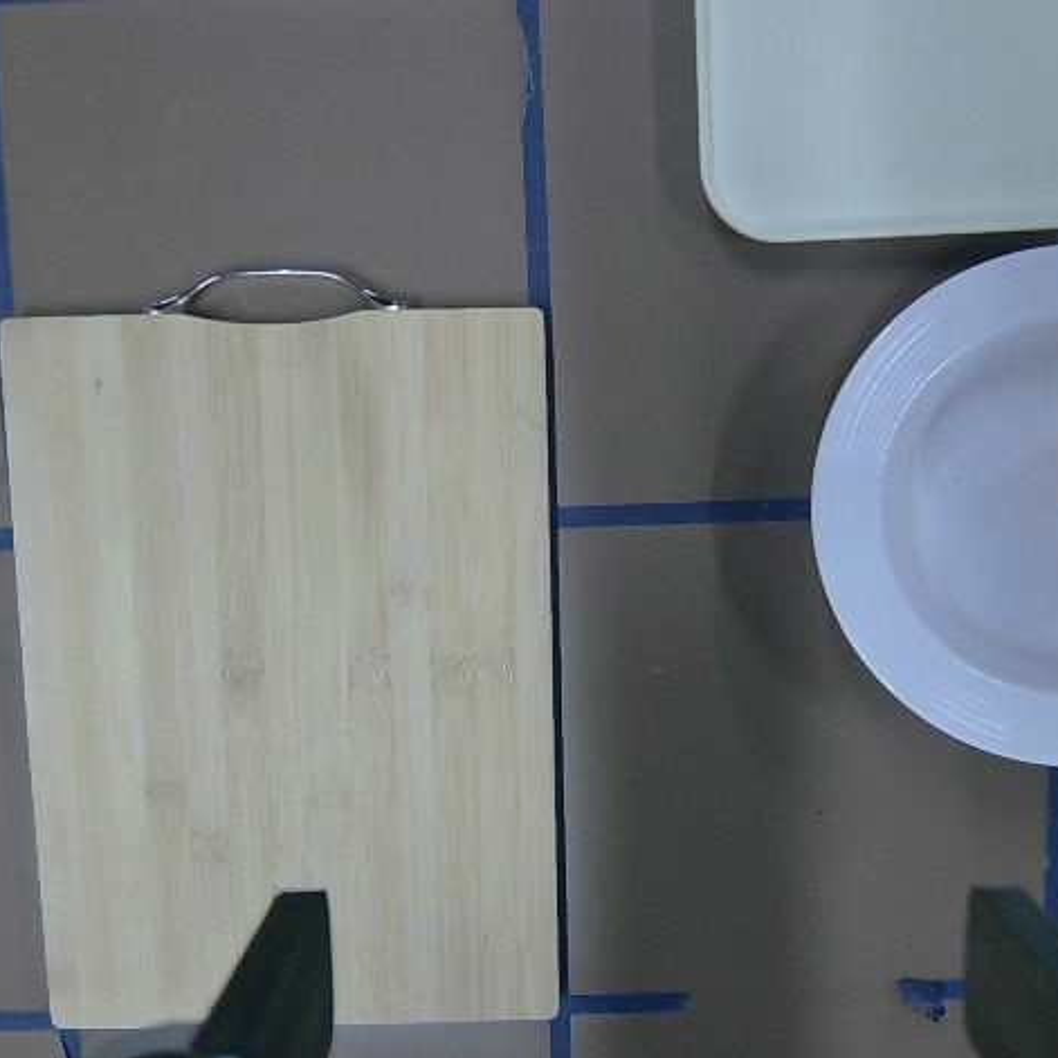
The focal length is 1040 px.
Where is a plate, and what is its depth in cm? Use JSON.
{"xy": [984, 594], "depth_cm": 47.3}
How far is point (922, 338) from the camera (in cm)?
44.8
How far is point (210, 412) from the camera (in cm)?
45.8
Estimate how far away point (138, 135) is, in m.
0.46
